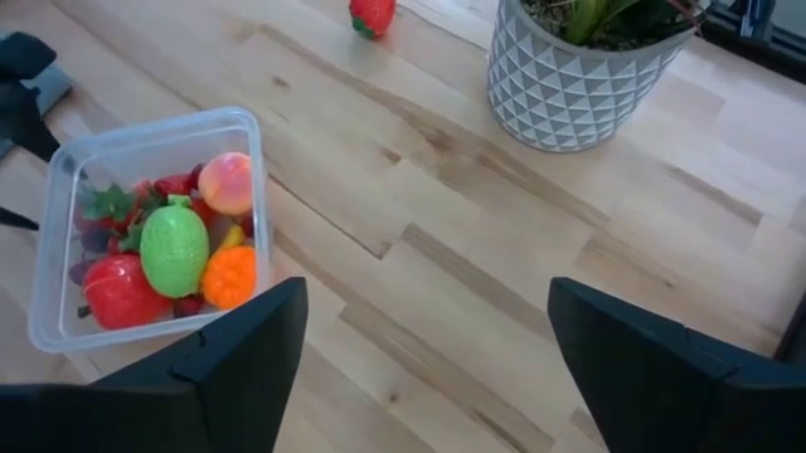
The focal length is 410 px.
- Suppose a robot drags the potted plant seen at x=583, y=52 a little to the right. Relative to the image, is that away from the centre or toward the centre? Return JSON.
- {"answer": "away from the centre"}
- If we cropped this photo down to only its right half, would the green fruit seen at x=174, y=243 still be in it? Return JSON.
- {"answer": "no"}
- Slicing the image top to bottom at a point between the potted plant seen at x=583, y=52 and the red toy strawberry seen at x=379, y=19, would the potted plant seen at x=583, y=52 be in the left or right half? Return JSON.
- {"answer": "right"}
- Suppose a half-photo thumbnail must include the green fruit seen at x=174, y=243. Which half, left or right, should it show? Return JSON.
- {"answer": "left"}
